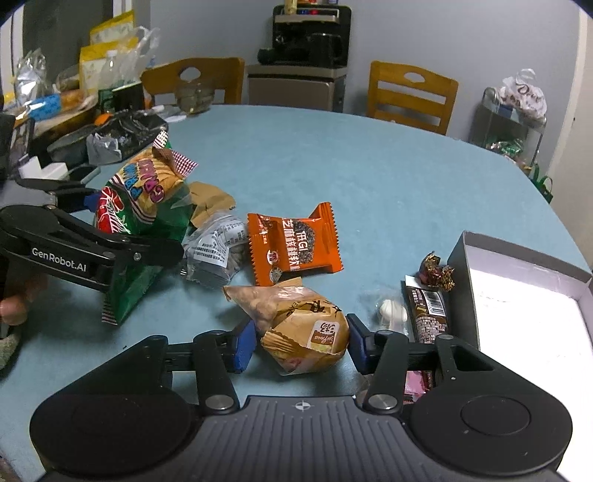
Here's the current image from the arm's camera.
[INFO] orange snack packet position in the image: (293, 245)
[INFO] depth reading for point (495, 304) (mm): 191
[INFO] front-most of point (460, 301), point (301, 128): point (460, 301)
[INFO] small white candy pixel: (393, 312)
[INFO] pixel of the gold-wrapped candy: (436, 271)
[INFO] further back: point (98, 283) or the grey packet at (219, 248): grey packet at (219, 248)
